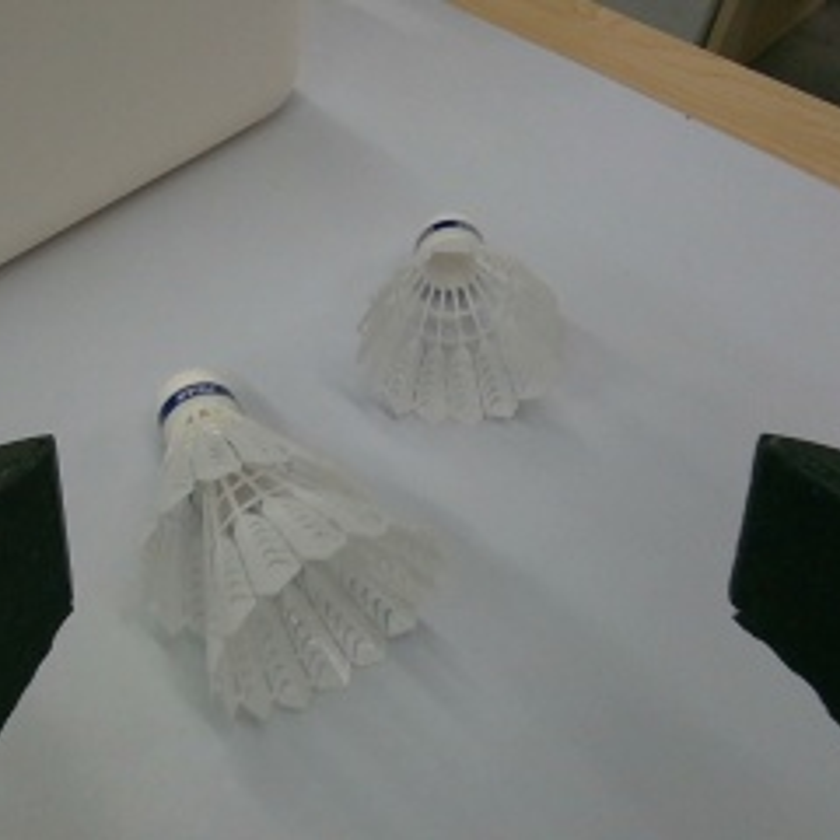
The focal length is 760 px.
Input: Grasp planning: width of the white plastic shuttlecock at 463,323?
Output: 2.4 in
